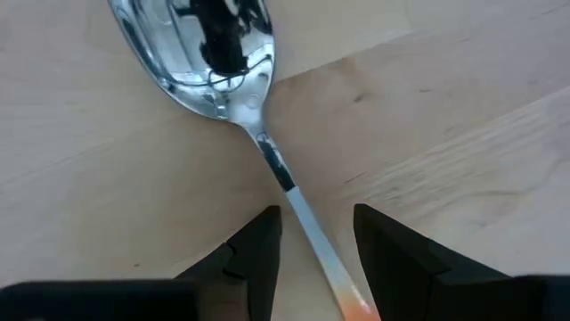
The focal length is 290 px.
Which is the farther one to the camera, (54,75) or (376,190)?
(376,190)

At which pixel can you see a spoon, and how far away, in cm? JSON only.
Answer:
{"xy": [223, 62], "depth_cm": 10.1}

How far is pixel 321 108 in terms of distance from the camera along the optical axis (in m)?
0.124

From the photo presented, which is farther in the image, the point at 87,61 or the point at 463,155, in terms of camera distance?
the point at 463,155

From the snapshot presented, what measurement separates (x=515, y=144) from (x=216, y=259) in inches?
6.11

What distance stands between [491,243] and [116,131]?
185 millimetres

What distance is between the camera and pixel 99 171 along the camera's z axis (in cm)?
10.7

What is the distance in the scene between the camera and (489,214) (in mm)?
145

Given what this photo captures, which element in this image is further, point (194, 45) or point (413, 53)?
point (413, 53)

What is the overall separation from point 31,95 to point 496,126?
0.196 m

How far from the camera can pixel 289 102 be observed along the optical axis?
4.74 inches

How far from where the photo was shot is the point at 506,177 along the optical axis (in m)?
0.145

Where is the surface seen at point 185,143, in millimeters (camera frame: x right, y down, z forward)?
(-40, -8, 114)

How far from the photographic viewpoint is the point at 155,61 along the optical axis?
0.097 meters

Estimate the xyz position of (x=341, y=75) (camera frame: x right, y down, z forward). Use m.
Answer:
(0.023, -0.038, 0.123)

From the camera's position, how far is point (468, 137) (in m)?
0.138

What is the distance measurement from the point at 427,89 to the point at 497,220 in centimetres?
7.8

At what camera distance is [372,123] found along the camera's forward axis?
5.13 inches
